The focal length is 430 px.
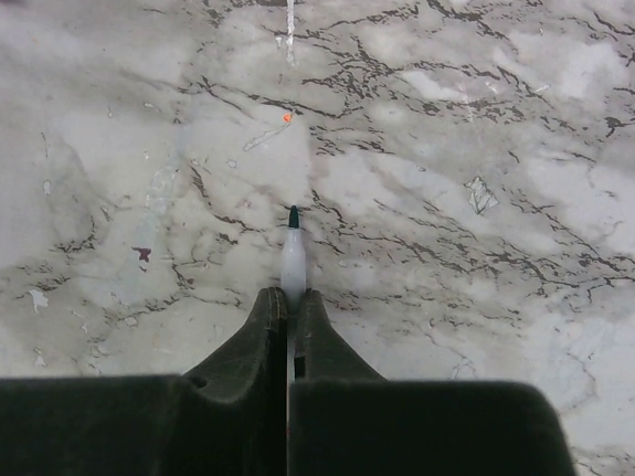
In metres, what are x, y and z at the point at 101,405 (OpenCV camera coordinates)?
(-0.017, 0.013, 0.032)

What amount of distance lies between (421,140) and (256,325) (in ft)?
0.246

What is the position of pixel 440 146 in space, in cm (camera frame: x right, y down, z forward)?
(3.8, -2.8, 13.5)

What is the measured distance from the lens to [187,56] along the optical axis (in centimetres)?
13.0

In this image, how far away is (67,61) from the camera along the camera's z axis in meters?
0.132

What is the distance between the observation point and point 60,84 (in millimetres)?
134

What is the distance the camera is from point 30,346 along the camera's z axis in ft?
0.543

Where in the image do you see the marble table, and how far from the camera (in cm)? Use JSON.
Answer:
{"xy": [487, 141], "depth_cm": 13.3}

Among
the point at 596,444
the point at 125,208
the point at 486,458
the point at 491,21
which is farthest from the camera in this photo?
the point at 596,444

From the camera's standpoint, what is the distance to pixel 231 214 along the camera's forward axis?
0.145 metres

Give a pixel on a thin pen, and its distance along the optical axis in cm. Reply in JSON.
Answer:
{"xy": [294, 262], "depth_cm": 14.5}

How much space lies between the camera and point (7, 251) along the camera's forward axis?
15.3 cm

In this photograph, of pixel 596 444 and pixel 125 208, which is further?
pixel 596 444

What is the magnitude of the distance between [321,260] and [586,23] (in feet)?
0.341

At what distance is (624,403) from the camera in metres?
0.160

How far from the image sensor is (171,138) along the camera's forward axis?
138mm

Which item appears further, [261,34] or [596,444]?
[596,444]

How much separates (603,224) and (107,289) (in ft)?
0.562
